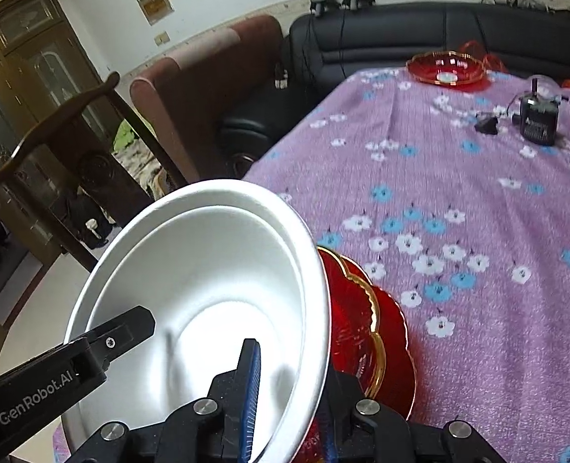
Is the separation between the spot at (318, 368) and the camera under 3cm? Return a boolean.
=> false
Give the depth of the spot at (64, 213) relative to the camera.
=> 232.6cm
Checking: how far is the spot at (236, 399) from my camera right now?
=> 7.9cm
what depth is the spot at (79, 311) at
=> 14.1cm
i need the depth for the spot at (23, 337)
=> 166.8cm
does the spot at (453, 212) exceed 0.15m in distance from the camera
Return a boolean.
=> true
